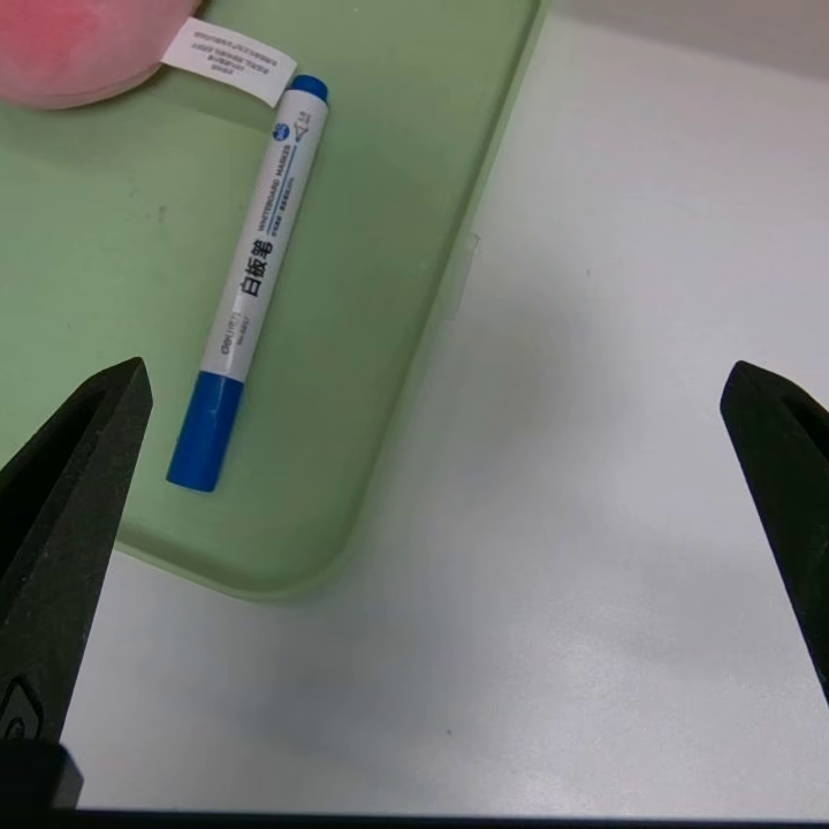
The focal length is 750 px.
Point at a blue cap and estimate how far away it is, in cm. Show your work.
Position in the image: (196, 462)
Edge pixels: (189, 487), (221, 375)
Size in the image = √((221 − 189)² + (487 − 375)²) = 116 px
True size ≈ 3.8 cm
Depth = focal length × true size ÷ size in the image = 750 × 3.8 ÷ 116 = 24.6 cm
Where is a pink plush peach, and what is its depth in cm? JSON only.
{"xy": [53, 53], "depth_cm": 21.7}
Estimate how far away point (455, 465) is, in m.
0.249
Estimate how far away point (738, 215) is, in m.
0.248
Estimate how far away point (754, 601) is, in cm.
23.3
